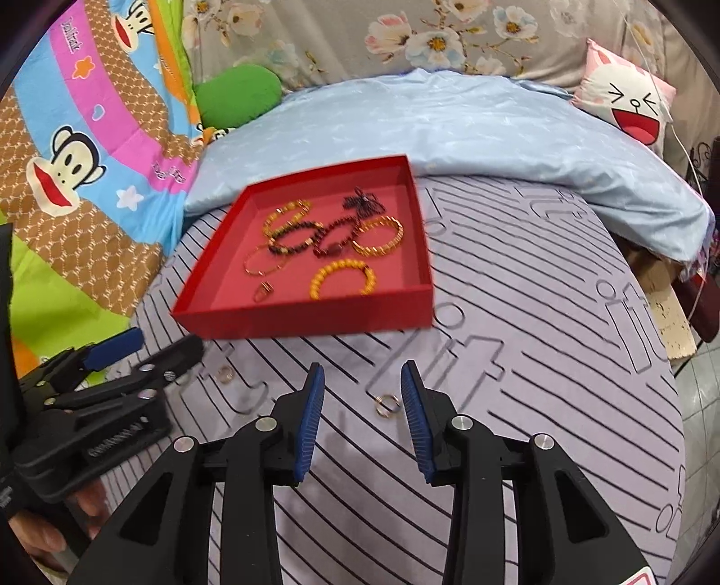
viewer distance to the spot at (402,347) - 215 mm
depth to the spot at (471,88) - 624 mm
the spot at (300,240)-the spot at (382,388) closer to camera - the spot at (382,388)
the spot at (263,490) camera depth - 52 mm
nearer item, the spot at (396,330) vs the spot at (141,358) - the spot at (396,330)
